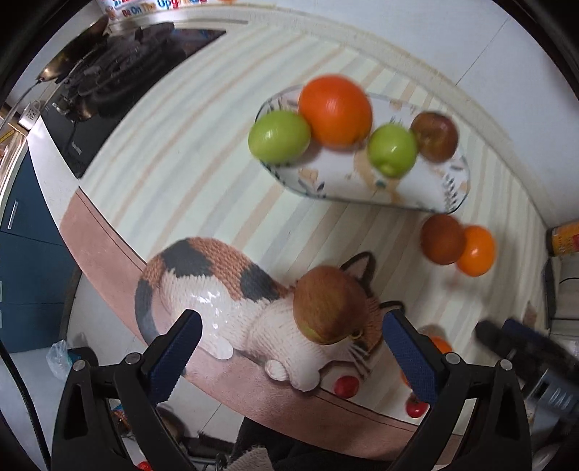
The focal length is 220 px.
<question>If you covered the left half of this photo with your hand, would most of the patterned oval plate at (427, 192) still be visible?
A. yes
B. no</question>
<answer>A</answer>
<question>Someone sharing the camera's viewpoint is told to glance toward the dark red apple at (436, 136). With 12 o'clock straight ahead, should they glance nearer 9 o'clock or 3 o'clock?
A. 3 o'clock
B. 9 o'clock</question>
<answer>A</answer>
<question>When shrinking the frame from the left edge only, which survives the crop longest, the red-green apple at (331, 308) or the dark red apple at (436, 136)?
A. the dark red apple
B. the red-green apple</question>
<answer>A</answer>
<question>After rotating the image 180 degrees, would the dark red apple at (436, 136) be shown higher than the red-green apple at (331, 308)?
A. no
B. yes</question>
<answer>A</answer>
